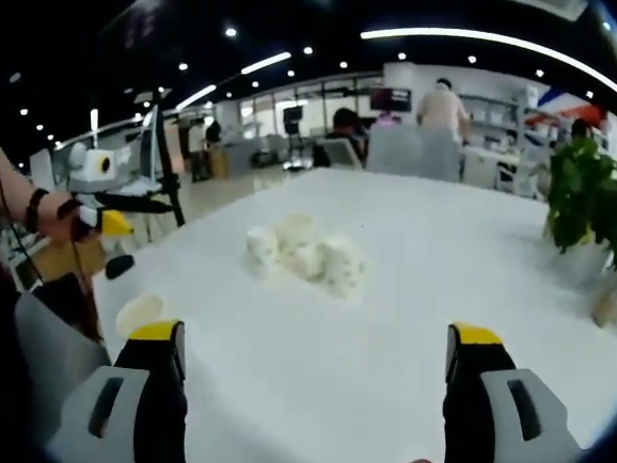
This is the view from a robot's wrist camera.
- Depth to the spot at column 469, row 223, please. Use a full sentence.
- The spot at column 469, row 223 lies at roughly 0.511 m from the camera.
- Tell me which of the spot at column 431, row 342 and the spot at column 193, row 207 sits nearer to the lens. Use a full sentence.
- Measured from the camera, the closer of the spot at column 431, row 342 and the spot at column 193, row 207 is the spot at column 431, row 342.
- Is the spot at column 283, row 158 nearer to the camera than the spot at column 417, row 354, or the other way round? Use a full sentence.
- Of the spot at column 417, row 354 and the spot at column 283, row 158, the lower depth value goes to the spot at column 417, row 354.
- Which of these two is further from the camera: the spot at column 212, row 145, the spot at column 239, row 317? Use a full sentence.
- For the spot at column 212, row 145 versus the spot at column 239, row 317, the deeper object is the spot at column 212, row 145.
